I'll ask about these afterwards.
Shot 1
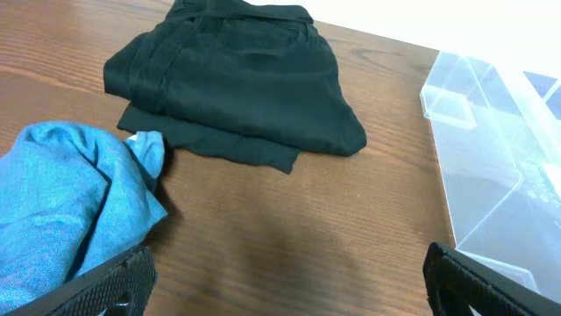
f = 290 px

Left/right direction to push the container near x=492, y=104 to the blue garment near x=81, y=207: left.
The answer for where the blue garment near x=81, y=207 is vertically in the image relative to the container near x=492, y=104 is down.
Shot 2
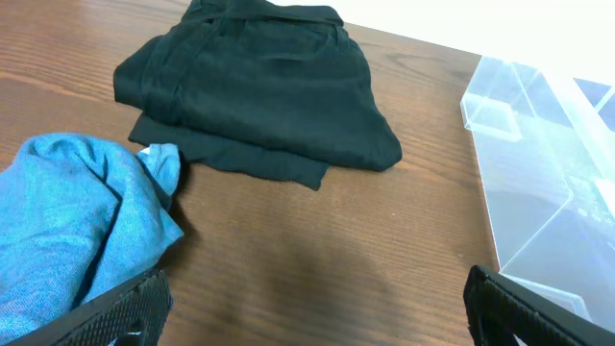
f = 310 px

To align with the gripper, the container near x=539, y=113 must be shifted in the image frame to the left.
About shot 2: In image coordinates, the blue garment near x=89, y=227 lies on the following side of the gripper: left.
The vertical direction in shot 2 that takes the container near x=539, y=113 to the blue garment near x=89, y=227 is down.
